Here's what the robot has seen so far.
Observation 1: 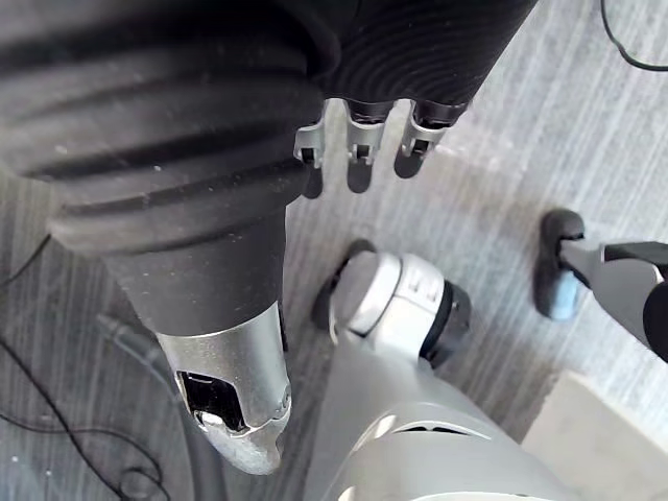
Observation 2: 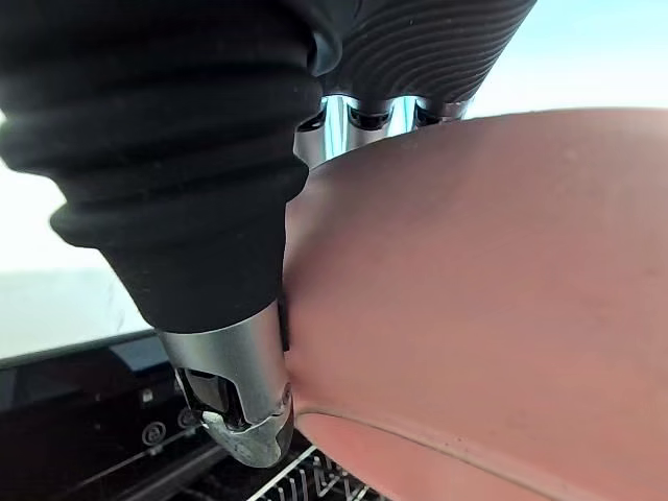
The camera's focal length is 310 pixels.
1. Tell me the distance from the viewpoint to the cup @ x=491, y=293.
Approximately 59mm.
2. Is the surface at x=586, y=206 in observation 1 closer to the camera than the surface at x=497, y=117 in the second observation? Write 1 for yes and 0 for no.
0
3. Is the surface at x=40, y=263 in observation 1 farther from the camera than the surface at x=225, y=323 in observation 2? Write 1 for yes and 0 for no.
1
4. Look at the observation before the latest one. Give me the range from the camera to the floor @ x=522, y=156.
Approximately 553mm.
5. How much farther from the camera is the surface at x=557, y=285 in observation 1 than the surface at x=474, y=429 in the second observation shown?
506mm.
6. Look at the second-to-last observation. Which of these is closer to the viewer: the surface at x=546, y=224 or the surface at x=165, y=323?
The surface at x=165, y=323.
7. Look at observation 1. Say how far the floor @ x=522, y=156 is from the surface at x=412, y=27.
Approximately 593mm.
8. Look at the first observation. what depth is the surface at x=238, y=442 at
Approximately 81mm.
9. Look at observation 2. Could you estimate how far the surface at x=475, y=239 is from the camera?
Approximately 61mm.
